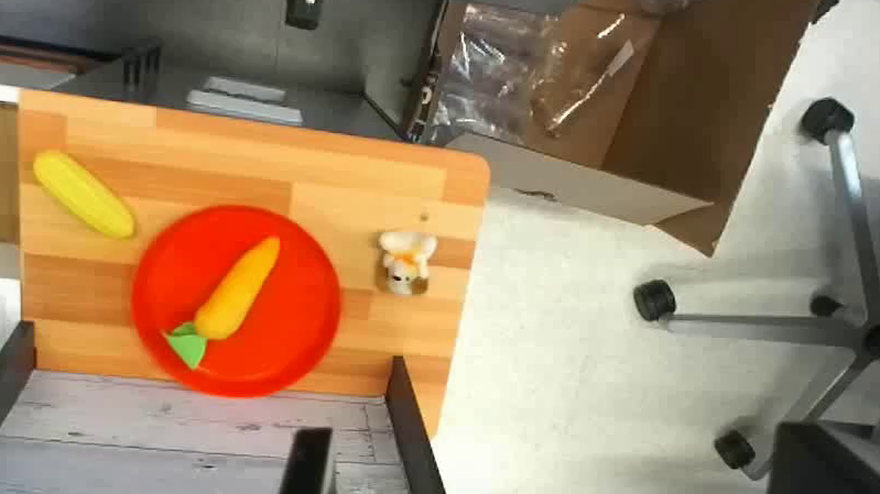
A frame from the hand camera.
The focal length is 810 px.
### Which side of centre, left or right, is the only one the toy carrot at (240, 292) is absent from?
Right

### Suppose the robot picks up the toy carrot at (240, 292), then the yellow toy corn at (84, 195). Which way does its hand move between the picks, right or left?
Left

